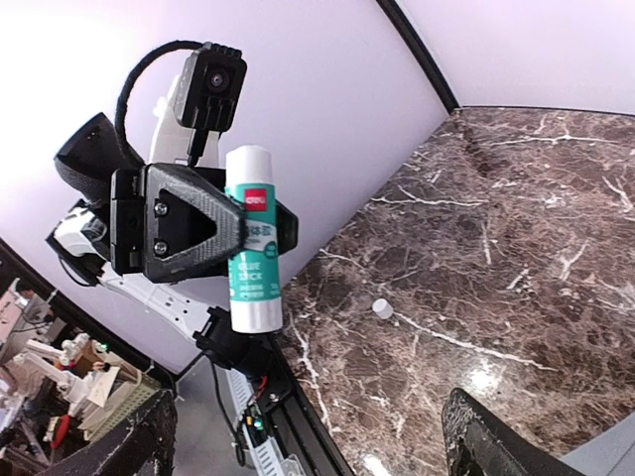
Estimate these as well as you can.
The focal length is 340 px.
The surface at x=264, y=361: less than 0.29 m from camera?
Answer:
No.
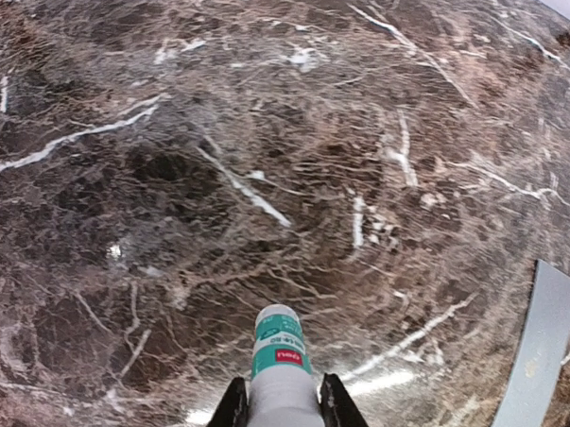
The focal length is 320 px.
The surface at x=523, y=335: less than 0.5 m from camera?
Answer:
Yes.
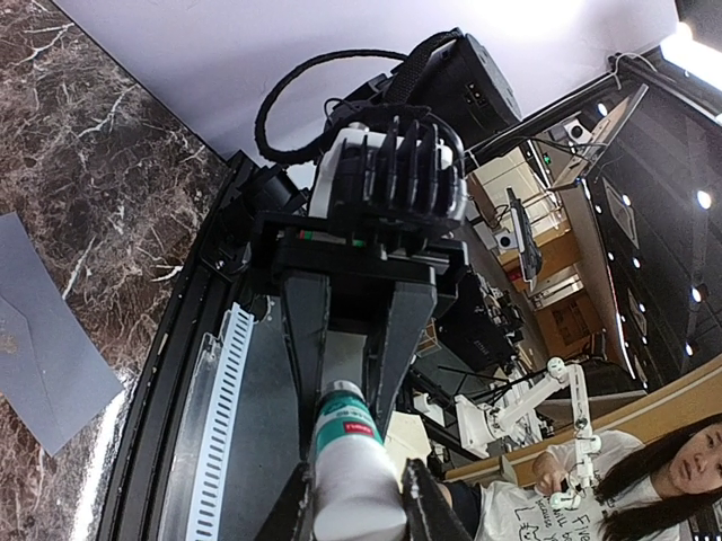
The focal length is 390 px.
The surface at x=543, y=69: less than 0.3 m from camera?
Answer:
No.
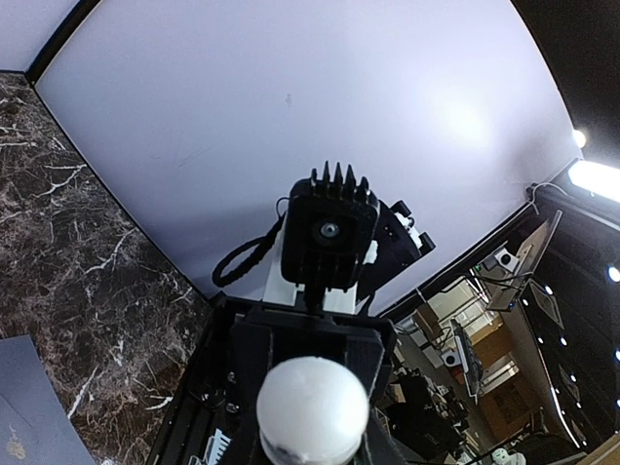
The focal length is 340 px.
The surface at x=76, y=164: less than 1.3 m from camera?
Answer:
Yes.
